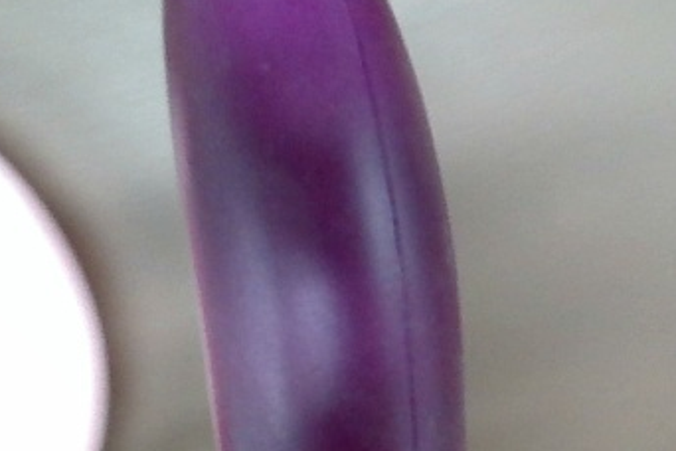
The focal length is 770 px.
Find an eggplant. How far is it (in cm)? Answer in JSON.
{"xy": [303, 141], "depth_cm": 8.5}
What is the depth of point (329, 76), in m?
0.085
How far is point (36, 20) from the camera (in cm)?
23.4
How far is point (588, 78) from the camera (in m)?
0.258
